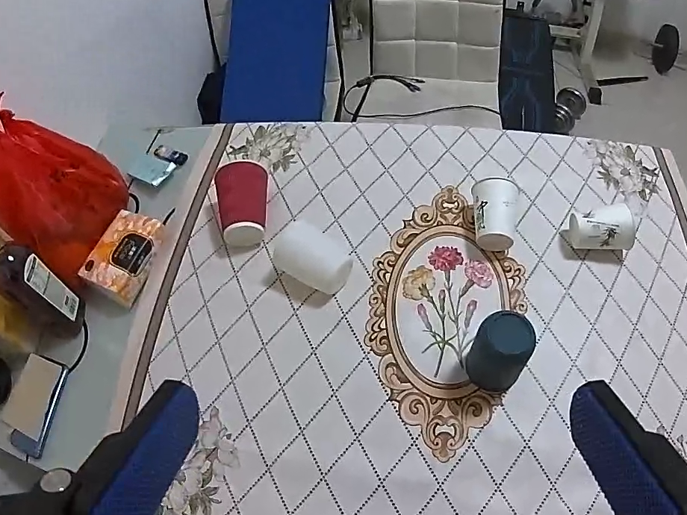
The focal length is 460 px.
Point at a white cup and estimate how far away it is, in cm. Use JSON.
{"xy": [313, 257], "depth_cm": 58.9}
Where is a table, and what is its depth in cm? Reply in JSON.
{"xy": [304, 474], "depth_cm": 49.2}
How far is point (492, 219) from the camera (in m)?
0.62
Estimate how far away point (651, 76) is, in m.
2.12
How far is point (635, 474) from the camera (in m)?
0.07
